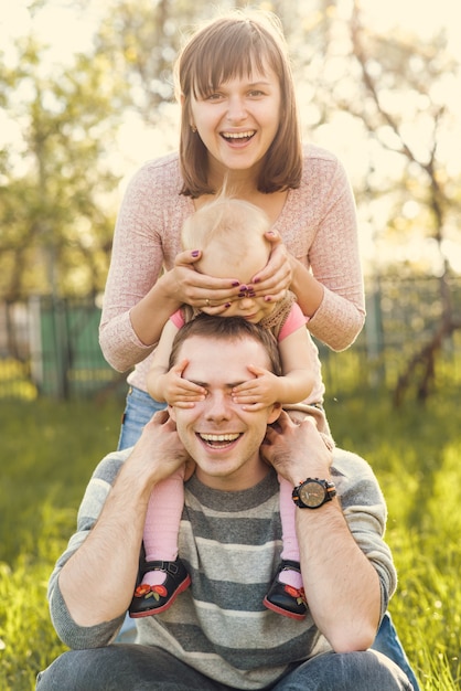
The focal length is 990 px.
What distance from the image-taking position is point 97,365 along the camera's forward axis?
15.4 m

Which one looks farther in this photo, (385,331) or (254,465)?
(385,331)

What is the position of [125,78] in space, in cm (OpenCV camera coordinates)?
(-147, -373, 1381)

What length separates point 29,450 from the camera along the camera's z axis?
9.31 meters

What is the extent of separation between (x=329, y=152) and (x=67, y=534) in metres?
3.60

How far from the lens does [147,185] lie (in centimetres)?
346

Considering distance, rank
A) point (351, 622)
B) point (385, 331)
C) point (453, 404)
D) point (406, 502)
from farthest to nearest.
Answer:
point (385, 331) > point (453, 404) > point (406, 502) > point (351, 622)

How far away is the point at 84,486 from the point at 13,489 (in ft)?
1.82

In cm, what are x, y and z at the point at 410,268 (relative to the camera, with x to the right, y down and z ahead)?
(254, -108, 1391)

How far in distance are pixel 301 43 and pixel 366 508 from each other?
1061 cm

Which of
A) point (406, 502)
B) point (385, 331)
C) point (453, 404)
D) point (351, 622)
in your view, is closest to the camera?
point (351, 622)

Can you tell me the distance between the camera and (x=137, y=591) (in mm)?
2740

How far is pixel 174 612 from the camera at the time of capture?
2863 millimetres

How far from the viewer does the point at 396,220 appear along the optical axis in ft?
42.4

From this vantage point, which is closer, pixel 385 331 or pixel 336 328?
pixel 336 328

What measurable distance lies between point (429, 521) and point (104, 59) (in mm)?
9070

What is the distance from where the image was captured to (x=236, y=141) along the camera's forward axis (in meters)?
3.08

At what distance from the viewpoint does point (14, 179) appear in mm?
12758

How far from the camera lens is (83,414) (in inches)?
496

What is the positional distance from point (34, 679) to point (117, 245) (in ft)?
5.35

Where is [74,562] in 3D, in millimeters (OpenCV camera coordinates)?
(-429, 596, 2715)

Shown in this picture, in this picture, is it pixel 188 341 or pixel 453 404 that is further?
pixel 453 404

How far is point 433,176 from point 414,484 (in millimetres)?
4897
